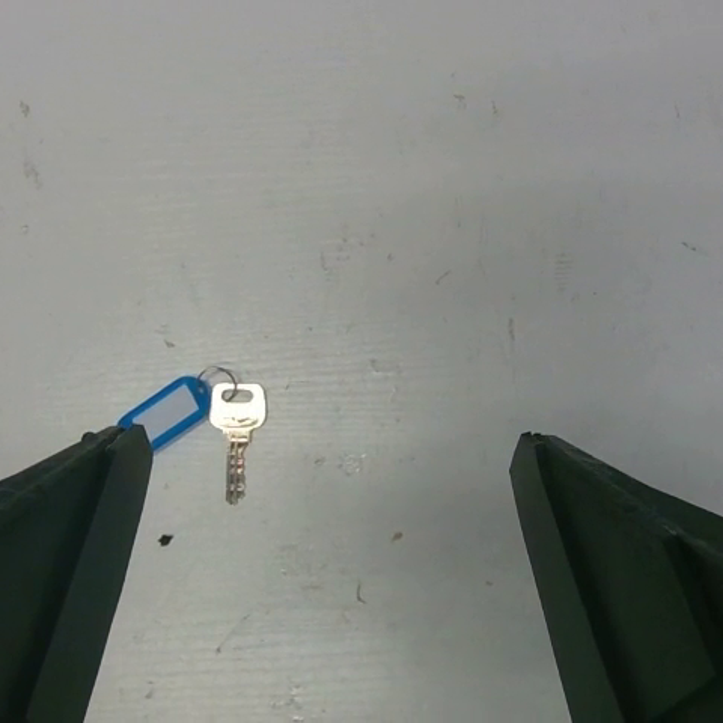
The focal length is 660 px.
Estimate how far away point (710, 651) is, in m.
0.072
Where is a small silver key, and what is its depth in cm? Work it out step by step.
Location: (237, 407)
Edges: (237, 384), (237, 500)
Size in pixels = 500 − 384 = 116 px
Real size ≈ 5.1 cm
Depth = focal length × real size ÷ size in pixels = 660 × 5.1 ÷ 116 = 29.0 cm
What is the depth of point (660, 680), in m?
0.083
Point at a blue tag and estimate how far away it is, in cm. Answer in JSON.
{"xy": [170, 413], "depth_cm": 29.3}
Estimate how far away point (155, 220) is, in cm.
30.6
